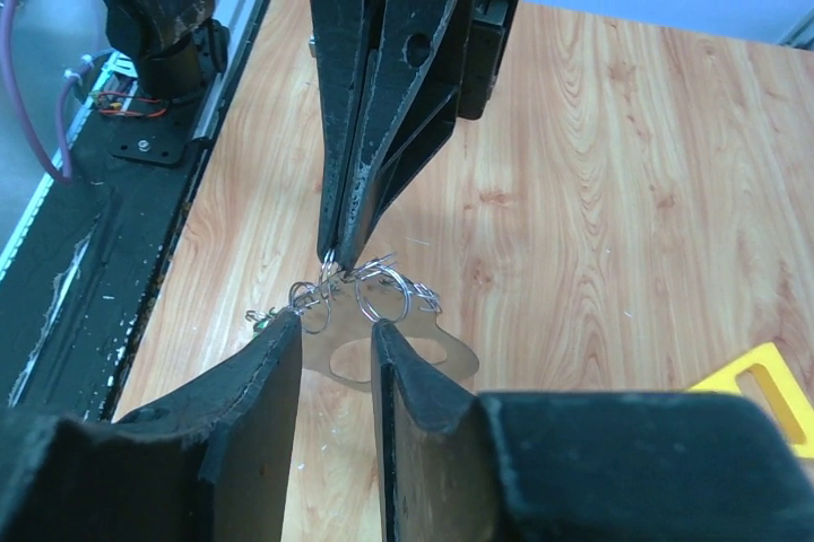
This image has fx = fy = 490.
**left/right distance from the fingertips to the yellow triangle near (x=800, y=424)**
364 millimeters right

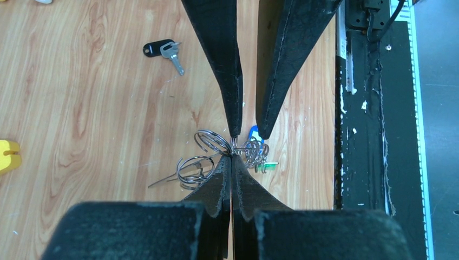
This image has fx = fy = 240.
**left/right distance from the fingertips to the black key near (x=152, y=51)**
120 millimeters left

